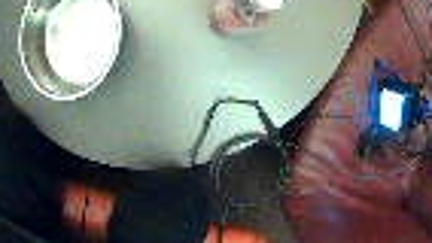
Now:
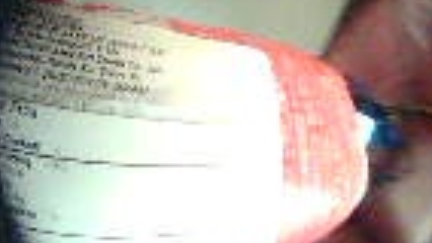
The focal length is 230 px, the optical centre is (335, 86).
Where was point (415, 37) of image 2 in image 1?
out of view
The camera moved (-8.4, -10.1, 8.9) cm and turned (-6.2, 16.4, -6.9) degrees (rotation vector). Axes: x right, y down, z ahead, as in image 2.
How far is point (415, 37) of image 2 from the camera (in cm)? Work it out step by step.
Same point in image 1: out of view, so can't triangulate
Depth: about 63.4 cm
